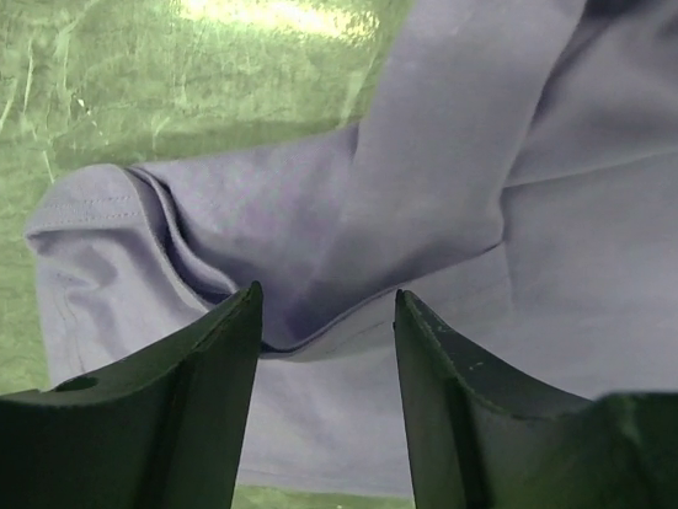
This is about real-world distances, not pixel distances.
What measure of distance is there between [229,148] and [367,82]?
0.198ft

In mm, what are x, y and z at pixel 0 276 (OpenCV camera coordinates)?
(-155, 10, 222)

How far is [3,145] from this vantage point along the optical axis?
0.658 feet

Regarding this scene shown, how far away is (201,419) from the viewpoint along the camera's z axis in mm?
91

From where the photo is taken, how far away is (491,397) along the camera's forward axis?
6.9 centimetres

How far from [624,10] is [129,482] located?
0.641 ft

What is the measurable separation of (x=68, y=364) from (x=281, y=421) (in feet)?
0.348

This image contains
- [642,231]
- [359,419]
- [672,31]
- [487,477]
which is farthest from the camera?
[359,419]

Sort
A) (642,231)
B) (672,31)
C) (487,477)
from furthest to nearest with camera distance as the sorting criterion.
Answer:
(642,231) > (672,31) > (487,477)

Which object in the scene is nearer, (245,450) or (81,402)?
(81,402)

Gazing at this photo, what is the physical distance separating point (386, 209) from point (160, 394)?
126mm

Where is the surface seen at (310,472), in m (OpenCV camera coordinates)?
(-0.014, 0.110, 0.245)

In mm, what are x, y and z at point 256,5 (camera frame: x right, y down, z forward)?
(-30, -92, 175)

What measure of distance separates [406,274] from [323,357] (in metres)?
0.054

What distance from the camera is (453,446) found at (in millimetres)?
68

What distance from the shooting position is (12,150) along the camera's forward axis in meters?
0.201

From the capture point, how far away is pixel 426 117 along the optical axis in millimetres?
172

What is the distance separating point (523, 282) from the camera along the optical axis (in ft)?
0.660

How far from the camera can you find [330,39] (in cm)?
17.6

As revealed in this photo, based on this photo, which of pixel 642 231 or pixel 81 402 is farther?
pixel 642 231

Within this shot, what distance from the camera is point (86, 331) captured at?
0.226 metres

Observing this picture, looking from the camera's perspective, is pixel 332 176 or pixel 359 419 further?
pixel 359 419

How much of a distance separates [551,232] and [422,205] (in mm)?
56
